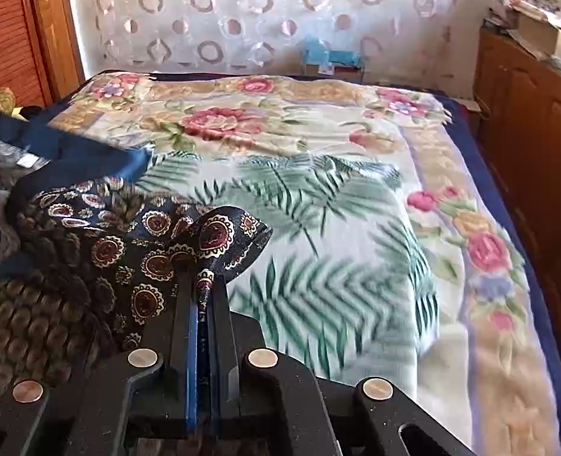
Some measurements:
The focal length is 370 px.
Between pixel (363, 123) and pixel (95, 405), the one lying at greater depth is pixel (363, 123).
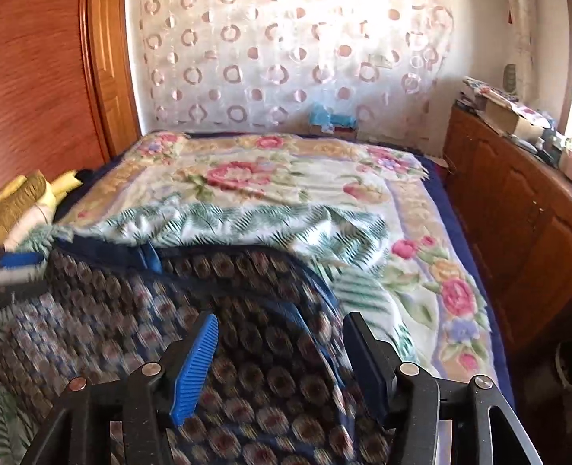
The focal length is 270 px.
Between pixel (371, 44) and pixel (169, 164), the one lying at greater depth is pixel (371, 44).
